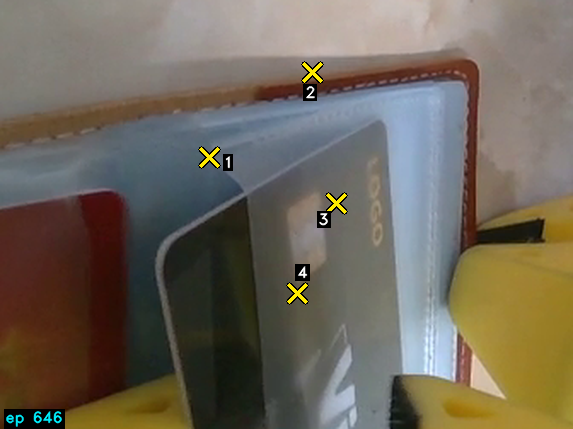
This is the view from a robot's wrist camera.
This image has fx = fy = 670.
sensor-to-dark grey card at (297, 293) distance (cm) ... 9.6
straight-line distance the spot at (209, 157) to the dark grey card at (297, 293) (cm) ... 2.3
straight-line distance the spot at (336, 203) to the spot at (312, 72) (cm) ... 2.3
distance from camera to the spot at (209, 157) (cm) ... 8.9
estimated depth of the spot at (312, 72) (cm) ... 10.8
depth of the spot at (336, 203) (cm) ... 10.1
